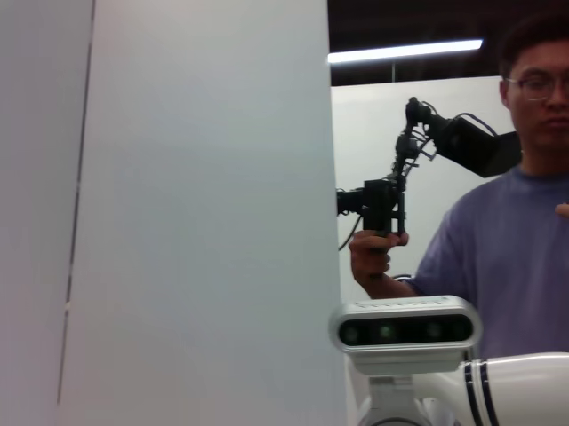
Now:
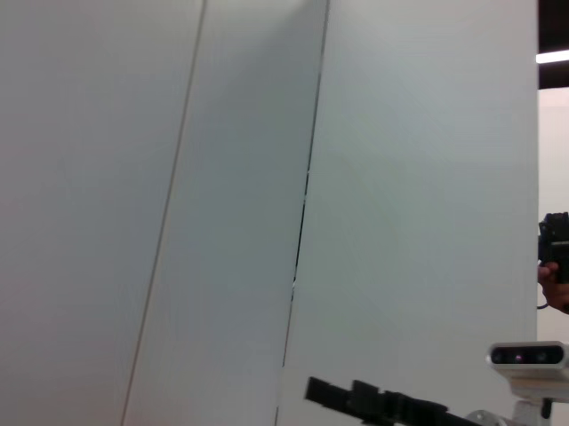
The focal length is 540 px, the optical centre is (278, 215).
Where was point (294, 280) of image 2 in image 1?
[67, 300]
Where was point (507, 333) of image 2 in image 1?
[315, 335]
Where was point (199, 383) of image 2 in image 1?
out of view
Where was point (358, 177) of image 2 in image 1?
[145, 169]
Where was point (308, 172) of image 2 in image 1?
[80, 164]
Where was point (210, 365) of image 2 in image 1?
out of view
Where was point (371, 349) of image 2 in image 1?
[168, 374]
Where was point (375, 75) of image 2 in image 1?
[158, 50]
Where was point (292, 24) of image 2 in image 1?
out of view
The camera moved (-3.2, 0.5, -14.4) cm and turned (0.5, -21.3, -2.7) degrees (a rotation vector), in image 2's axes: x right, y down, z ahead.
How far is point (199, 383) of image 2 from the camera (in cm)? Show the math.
Match in image 1: out of view, so can't triangulate
Estimated depth ≈ 71.3 cm
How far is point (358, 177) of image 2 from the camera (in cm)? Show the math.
Match in image 1: (145, 169)
Lens distortion: small
Without the rotation = (145, 169) rotated by (-0.5, 21.3, 2.7) degrees = (351, 173)
Parallax in x = 351 - 358 = -7 px, too small to triangulate
Estimated depth ≈ 100.2 cm
